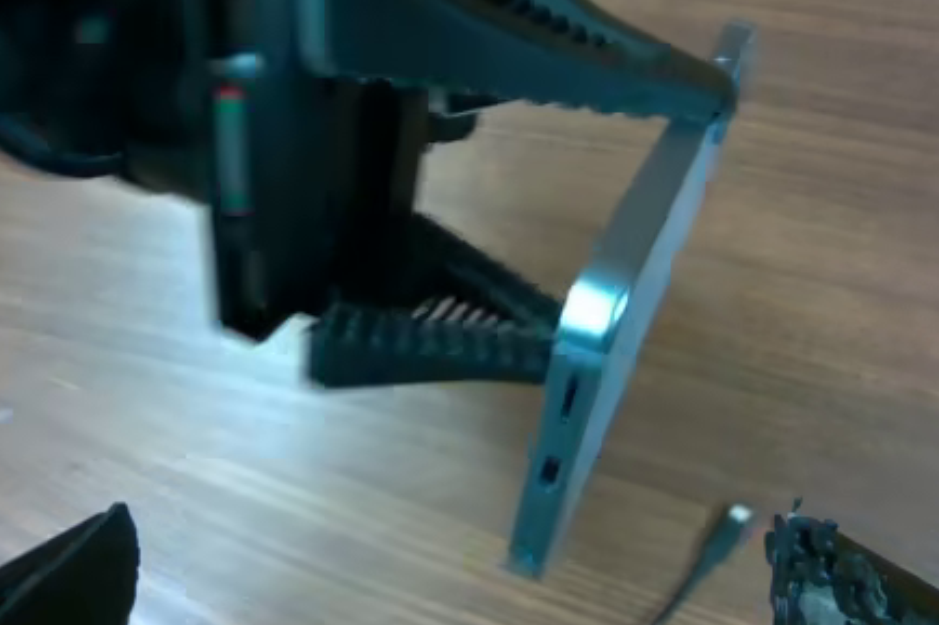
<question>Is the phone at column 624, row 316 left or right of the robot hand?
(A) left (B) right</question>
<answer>B</answer>
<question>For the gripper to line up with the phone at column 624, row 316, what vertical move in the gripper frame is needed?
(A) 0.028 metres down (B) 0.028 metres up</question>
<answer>B</answer>
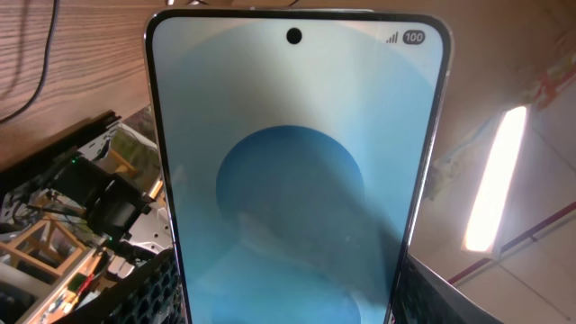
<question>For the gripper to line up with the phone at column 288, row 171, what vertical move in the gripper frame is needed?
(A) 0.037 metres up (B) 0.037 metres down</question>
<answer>A</answer>
